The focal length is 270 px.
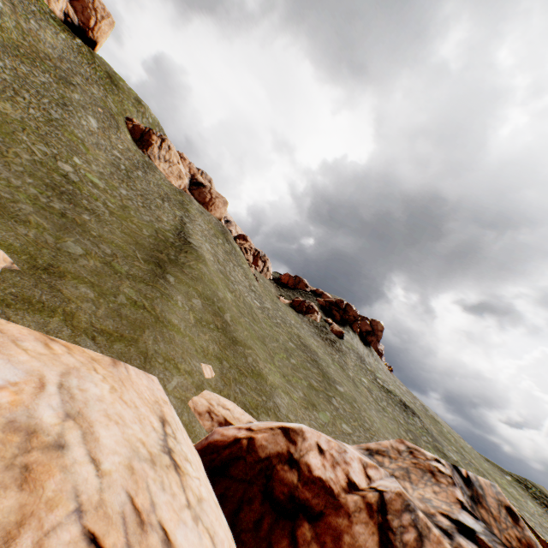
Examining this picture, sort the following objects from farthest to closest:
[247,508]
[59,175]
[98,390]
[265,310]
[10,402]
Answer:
1. [265,310]
2. [59,175]
3. [247,508]
4. [98,390]
5. [10,402]

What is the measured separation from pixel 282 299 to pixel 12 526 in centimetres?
5143

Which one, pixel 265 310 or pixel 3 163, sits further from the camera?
pixel 265 310

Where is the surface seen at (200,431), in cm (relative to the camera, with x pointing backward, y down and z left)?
(-1167, 673, 312)

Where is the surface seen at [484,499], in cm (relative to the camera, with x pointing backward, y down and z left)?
(-1088, 896, -835)

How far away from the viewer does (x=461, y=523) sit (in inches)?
326

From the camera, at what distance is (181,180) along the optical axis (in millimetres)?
54344

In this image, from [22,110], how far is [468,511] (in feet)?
133

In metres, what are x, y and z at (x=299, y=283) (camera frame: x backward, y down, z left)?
(-67.31, 2.42, -6.21)

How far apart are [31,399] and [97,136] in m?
43.1

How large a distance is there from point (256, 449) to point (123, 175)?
36.4 meters

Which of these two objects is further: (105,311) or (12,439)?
(105,311)

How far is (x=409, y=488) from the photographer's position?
30.8ft

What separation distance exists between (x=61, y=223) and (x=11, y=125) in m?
12.8

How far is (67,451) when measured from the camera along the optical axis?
2.58m

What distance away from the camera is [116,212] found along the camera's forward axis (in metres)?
24.6

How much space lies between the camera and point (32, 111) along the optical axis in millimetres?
26250

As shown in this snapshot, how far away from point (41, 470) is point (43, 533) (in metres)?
0.52

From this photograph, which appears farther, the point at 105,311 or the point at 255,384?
the point at 255,384

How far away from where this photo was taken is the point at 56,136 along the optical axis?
2664cm

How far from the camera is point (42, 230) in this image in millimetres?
15383

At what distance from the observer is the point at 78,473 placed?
8.07ft

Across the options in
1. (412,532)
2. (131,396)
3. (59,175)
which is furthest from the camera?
(59,175)
